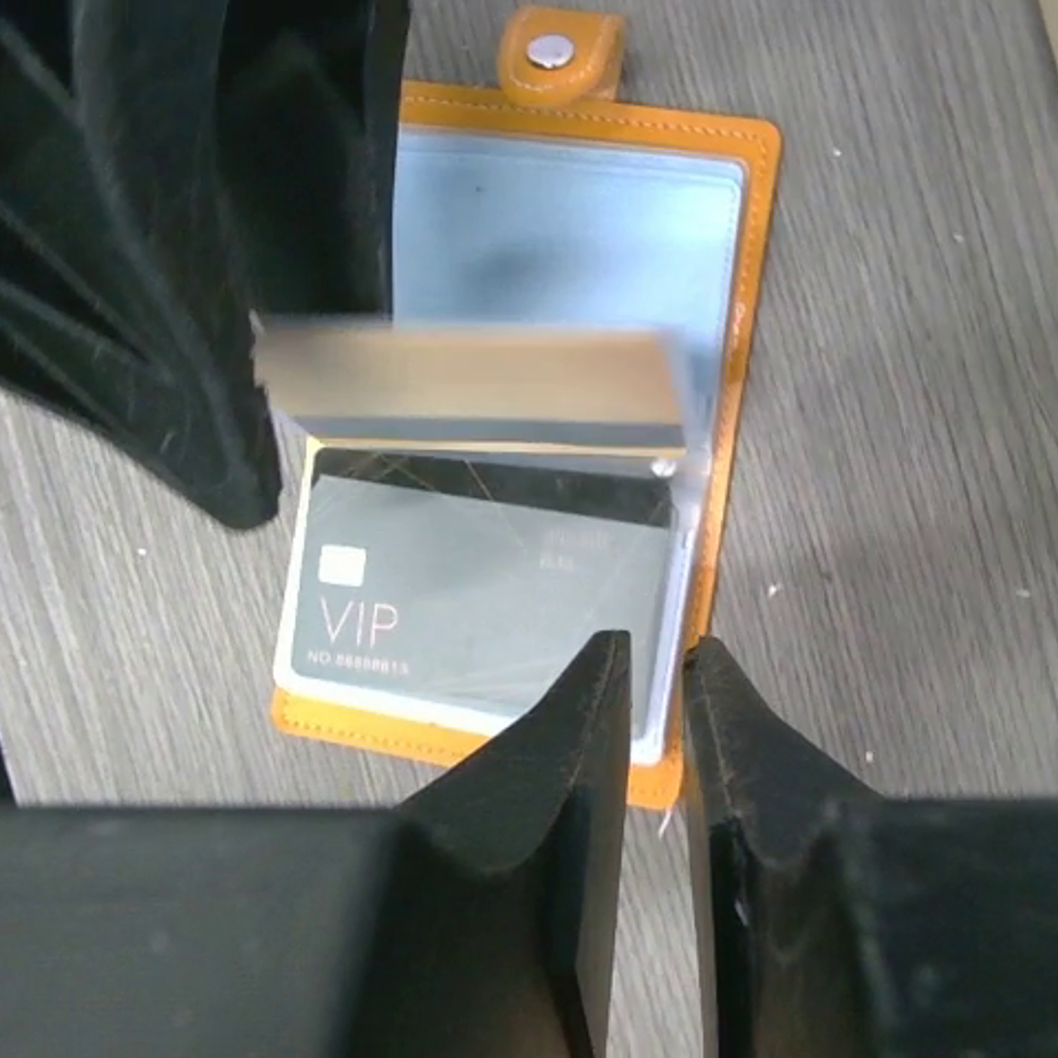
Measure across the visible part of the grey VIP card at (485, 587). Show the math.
Physical span: about 8.5 cm
Edges: (300, 566), (661, 608)
Apparent span = sqrt((661 - 300)^2 + (608 - 566)^2) = 363 px
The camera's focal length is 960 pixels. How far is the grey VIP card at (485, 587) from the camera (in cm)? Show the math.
Depth = focal length * physical span / apparent span = 960 * 8.5 / 363 = 22.5 cm
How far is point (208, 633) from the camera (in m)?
0.244
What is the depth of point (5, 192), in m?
0.124
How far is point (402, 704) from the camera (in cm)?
21.9
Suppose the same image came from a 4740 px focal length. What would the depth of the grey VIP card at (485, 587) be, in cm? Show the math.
Depth = focal length * physical span / apparent span = 4740 * 8.5 / 363 = 111.0 cm
